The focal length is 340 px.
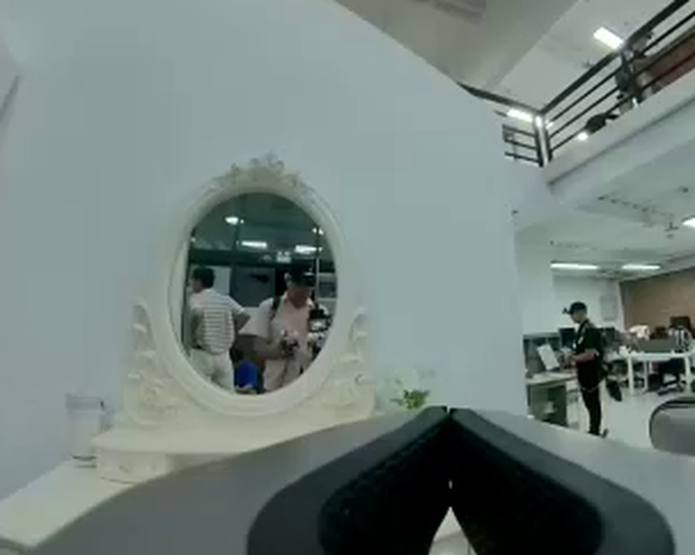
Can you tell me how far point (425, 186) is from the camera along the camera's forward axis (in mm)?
1176

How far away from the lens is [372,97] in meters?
1.20

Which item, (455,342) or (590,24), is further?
(590,24)

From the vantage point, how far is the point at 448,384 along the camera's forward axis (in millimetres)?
1067

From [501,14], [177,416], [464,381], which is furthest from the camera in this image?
[501,14]

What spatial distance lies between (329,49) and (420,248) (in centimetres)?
84.8

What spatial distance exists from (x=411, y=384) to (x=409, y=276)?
14.20 inches

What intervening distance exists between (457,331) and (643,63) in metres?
3.53

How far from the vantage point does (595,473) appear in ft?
0.18

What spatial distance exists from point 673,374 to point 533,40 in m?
5.86

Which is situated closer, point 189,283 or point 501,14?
point 189,283

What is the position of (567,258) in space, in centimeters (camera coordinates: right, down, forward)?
(314.0, -23.7, 432.9)

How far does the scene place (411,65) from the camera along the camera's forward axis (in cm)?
127.5

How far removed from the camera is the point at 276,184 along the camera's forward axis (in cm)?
102.7

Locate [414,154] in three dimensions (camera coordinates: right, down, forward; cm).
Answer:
(22.7, -44.3, 118.9)

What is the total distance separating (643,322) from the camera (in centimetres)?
458.4

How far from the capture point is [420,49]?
184.03 inches

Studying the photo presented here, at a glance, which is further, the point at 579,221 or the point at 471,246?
the point at 579,221

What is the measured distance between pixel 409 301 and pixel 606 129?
3.02 metres

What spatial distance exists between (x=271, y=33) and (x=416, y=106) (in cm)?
62.3

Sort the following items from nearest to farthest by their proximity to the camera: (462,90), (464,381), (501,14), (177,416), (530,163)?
1. (177,416)
2. (464,381)
3. (462,90)
4. (530,163)
5. (501,14)

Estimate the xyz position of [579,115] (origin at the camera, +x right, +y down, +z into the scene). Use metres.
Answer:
(2.518, -1.826, 3.038)

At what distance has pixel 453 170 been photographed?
1.22 metres
